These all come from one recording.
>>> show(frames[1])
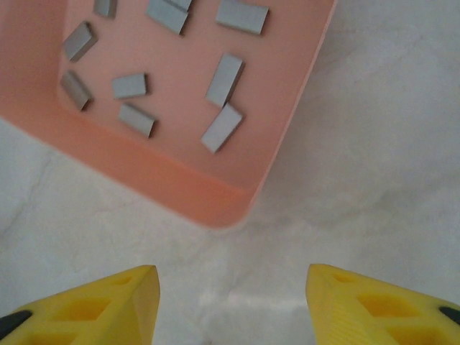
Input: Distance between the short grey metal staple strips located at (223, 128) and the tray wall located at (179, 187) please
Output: It's about 41 millimeters.
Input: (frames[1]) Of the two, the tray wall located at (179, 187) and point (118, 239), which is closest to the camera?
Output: The nearer one is the tray wall located at (179, 187).
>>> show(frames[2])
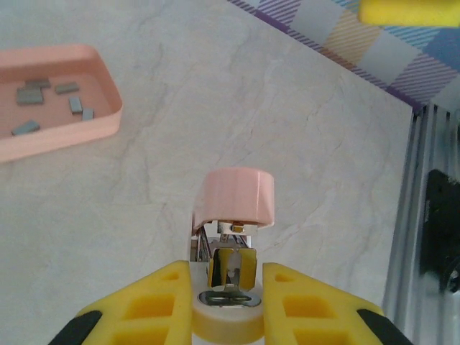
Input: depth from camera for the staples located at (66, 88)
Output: The depth is 369 millimeters.
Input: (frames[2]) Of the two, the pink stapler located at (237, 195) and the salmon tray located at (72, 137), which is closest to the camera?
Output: The pink stapler is in front.
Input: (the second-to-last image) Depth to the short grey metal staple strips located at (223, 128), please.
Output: 158 millimeters, roughly.
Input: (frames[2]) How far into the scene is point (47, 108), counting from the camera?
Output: 350 millimeters, roughly.
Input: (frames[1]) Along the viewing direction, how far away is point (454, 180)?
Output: 128 millimeters or so.
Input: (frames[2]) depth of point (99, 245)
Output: Around 284 millimeters.
